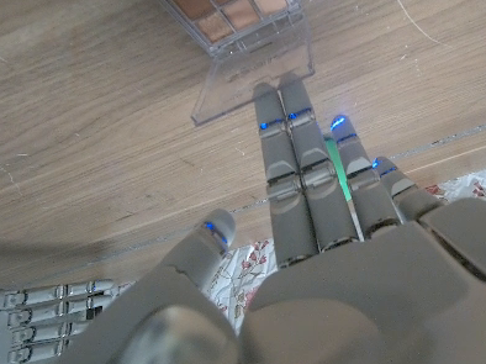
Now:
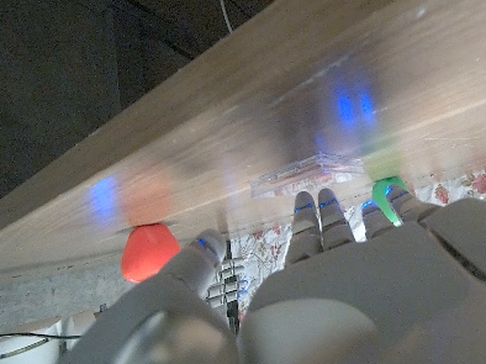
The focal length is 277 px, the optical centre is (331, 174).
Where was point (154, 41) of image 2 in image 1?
hidden
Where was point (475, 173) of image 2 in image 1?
hidden
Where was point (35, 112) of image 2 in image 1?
out of view
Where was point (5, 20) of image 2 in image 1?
out of view
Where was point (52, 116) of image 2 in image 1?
out of view
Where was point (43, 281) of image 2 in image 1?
out of view
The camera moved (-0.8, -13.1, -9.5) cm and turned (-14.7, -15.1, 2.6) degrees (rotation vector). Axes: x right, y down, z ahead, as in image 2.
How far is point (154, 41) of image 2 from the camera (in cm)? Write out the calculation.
Match in image 1: hidden, so can't triangulate
Depth ≈ 111.9 cm
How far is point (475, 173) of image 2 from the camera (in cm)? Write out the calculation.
Match in image 1: hidden, so can't triangulate
Depth ≈ 70.5 cm
